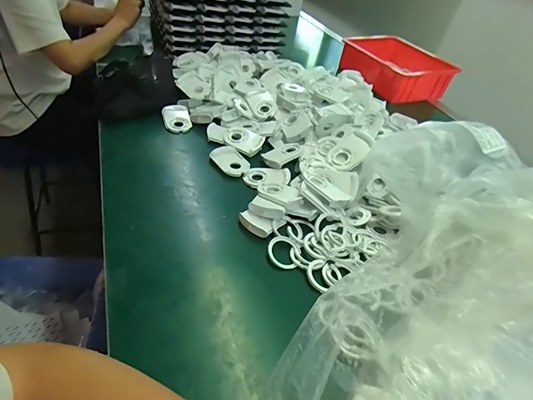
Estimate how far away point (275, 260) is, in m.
0.492
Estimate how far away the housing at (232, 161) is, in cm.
64.6
